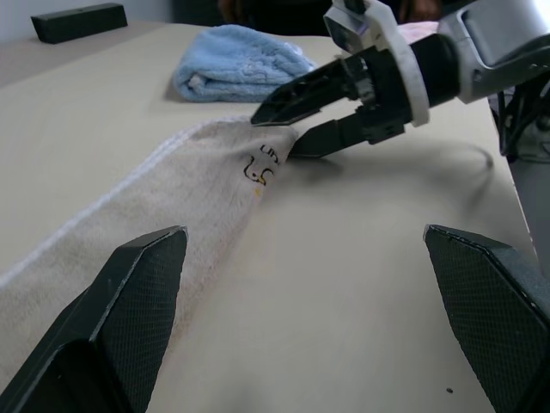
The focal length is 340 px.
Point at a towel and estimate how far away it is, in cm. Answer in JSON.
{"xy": [234, 64], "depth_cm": 38.9}
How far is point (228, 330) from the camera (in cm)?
16.9
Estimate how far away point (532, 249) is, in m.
0.22
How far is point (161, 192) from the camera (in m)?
0.24
